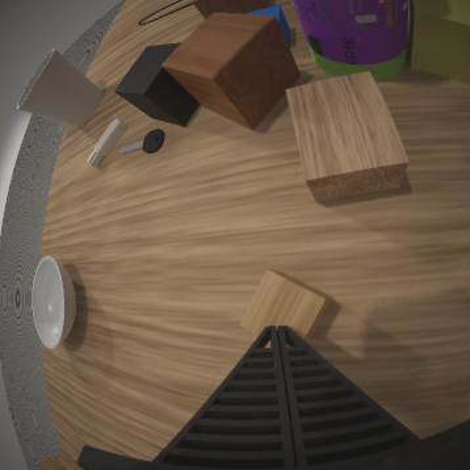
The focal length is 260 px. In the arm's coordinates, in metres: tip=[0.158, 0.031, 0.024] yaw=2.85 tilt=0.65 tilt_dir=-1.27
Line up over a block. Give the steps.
Block: at (285, 305)
Going straight down, the gripper lands at: (279, 329)
Offset right in the picture ~ 0.002 m
Offset up in the picture ~ 0.010 m
Picture right, in the arm's axes = (cos(yaw), sin(yaw)) = (cos(2.85), sin(2.85)) = (-0.958, 0.287)
Picture up, in the arm's axes = (-sin(yaw), cos(yaw)) = (-0.287, -0.958)
Move = offset right * picture right + offset up * picture up = 0.002 * (-0.958, 0.287) + 0.010 * (-0.287, -0.958) = (-0.005, -0.009) m
Target = tip + move = (0.158, 0.031) + (-0.005, -0.009) = (0.153, 0.022) m
Distance to move = sqrt((-0.005)**2 + (-0.009)**2) = 0.010 m
Already lined up (within 0.02 m)? 0.010 < 0.02, so yes
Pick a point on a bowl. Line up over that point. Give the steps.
Bowl: at (53, 302)
Going straight down, the gripper lands at: (279, 329)
Offset right in the picture ~ -0.248 m
Offset up in the picture ~ -0.002 m
Picture right, in the arm's axes = (cos(yaw), sin(yaw)) = (cos(2.85), sin(2.85)) = (-0.958, 0.287)
Picture up, in the arm's axes = (-sin(yaw), cos(yaw)) = (-0.287, -0.958)
Move = offset right * picture right + offset up * picture up = -0.248 * (-0.958, 0.287) + (-0.002) * (-0.287, -0.958) = (0.238, -0.069) m
Target = tip + move = (0.158, 0.031) + (0.238, -0.069) = (0.396, -0.038) m
Distance to move = sqrt(0.238**2 + (-0.069)**2) = 0.248 m
Already lined up (within 0.02 m)? 0.248 >= 0.02, so no
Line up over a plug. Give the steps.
Plug: at (106, 142)
Going straight down, the gripper lands at: (279, 329)
Offset right in the picture ~ -0.162 m
Offset up in the picture ~ 0.149 m
Picture right, in the arm's axes = (cos(yaw), sin(yaw)) = (cos(2.85), sin(2.85)) = (-0.958, 0.287)
Picture up, in the arm's axes = (-sin(yaw), cos(yaw)) = (-0.287, -0.958)
Move = offset right * picture right + offset up * picture up = -0.162 * (-0.958, 0.287) + 0.149 * (-0.287, -0.958) = (0.112, -0.189) m
Target = tip + move = (0.158, 0.031) + (0.112, -0.189) = (0.270, -0.158) m
Distance to move = sqrt(0.112**2 + (-0.189)**2) = 0.220 m
Already lined up (within 0.02 m)? 0.220 >= 0.02, so no
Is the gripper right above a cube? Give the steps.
Cube: at (235, 66)
Going straight down, the gripper lands at: (279, 329)
Offset right in the picture ~ -0.009 m
Offset up in the picture ~ 0.121 m
Picture right, in the arm's axes = (cos(yaw), sin(yaw)) = (cos(2.85), sin(2.85)) = (-0.958, 0.287)
Picture up, in the arm's axes = (-sin(yaw), cos(yaw)) = (-0.287, -0.958)
Move = offset right * picture right + offset up * picture up = -0.009 * (-0.958, 0.287) + 0.121 * (-0.287, -0.958) = (-0.026, -0.119) m
Target = tip + move = (0.158, 0.031) + (-0.026, -0.119) = (0.132, -0.088) m
Distance to move = sqrt((-0.026)**2 + (-0.119)**2) = 0.122 m
Lined up (within 0.02 m)? 0.122 >= 0.02, so no
